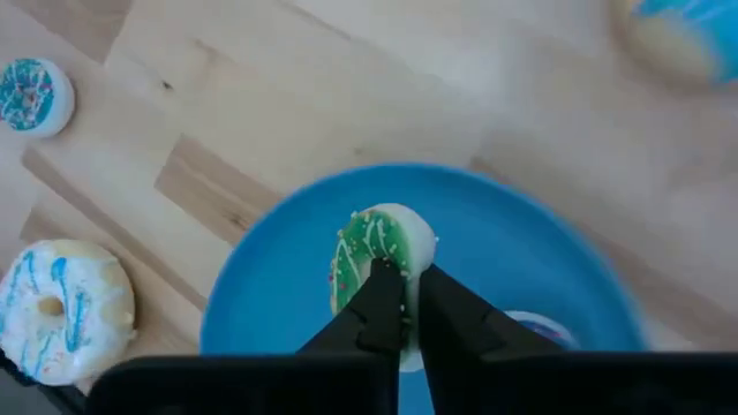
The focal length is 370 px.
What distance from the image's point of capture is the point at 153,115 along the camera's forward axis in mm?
226

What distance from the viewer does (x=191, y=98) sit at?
220 millimetres

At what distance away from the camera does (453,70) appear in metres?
0.185

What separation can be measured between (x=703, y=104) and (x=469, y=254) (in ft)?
0.392

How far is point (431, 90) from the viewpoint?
188mm

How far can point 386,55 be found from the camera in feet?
0.633

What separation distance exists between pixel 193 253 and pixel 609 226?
22.0 centimetres

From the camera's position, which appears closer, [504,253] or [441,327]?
[441,327]

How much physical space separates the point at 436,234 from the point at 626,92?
10.7cm

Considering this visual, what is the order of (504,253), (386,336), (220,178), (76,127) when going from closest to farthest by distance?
1. (386,336)
2. (504,253)
3. (220,178)
4. (76,127)

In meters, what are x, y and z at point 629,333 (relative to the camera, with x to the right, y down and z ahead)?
(0.103, 0.050, 0.148)

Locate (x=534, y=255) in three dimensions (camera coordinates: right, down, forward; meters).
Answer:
(0.069, 0.019, 0.158)

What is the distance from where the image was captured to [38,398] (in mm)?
244

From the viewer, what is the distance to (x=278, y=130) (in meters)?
0.207

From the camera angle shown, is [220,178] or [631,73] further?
[220,178]

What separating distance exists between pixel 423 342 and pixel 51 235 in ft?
0.896

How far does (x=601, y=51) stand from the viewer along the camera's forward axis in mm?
170

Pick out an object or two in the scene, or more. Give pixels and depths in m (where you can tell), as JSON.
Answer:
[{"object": "green-iced donut", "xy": [371, 256], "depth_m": 0.107}, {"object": "small purple donut", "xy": [540, 330]}]
